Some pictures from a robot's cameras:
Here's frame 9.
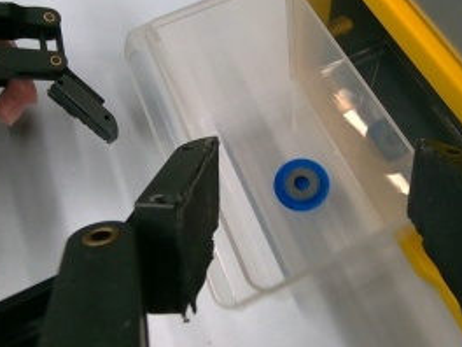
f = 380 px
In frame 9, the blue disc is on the right.
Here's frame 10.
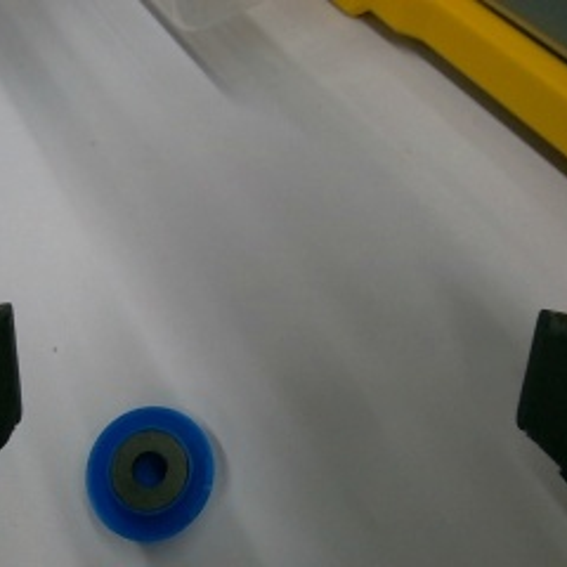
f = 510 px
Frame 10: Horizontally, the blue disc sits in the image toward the left.
